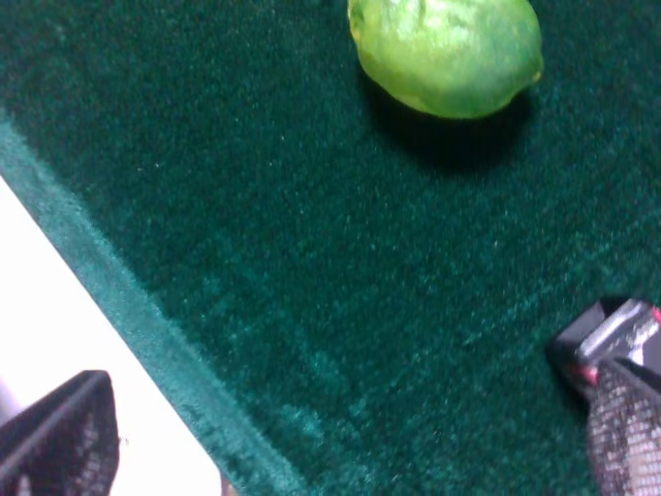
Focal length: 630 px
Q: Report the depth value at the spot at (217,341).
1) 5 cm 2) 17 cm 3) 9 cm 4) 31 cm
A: 4) 31 cm
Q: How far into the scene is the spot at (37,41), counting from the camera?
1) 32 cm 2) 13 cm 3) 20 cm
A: 1) 32 cm
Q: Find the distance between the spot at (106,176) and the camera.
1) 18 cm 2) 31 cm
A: 2) 31 cm
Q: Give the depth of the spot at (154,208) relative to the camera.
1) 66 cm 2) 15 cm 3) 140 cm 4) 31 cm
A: 4) 31 cm
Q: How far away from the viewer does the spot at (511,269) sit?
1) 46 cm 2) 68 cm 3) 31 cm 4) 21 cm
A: 3) 31 cm
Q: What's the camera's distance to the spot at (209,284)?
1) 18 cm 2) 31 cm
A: 2) 31 cm
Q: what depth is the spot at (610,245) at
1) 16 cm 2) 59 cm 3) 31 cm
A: 3) 31 cm
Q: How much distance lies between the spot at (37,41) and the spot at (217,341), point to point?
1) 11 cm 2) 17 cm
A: 2) 17 cm
